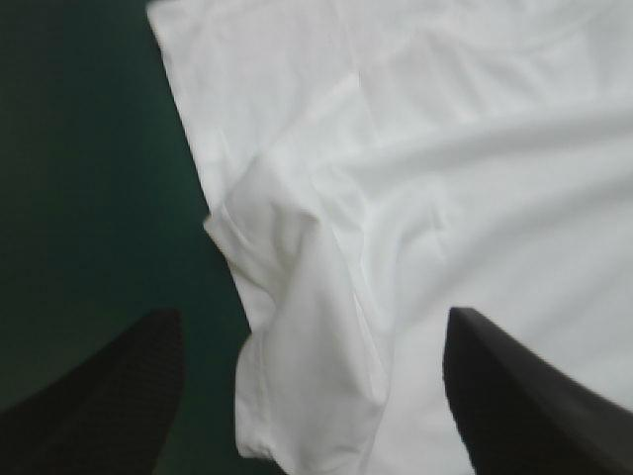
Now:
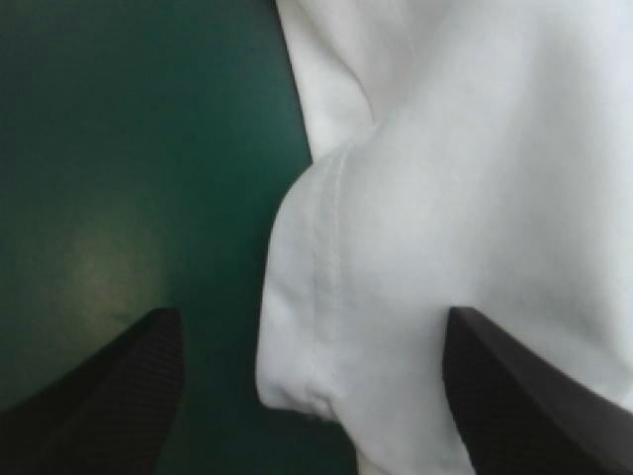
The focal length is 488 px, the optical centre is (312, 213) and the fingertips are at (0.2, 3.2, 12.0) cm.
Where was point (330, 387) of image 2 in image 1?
[268, 443]
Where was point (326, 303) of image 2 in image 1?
[262, 401]
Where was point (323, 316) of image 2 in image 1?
[262, 408]
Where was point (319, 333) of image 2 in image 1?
[261, 418]
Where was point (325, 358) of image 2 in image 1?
[265, 429]
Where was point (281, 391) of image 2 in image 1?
[247, 448]
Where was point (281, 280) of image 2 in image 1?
[241, 393]
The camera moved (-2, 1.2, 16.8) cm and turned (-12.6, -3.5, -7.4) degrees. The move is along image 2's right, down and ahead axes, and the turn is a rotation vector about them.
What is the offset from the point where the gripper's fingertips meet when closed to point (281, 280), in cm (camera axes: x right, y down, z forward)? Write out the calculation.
Match in image 1: (241, 393)
Lens distortion: small, but the shift is too small to rely on once the turn is undone
Depth: about 13.4 cm
Right of the camera = (x - centre x) * depth / focal length = (281 - 312) * 13.4 / 488 = -0.9 cm
Down from the camera = (y - centre y) * depth / focal length = (280 - 213) * 13.4 / 488 = 1.8 cm
From the fingertips = (right, down, depth) - fingertips = (-0.9, 1.8, 13.4) - (0.2, 3.2, 12.0) = (-1.1, -1.4, 1.4) cm
Between the fingers? no
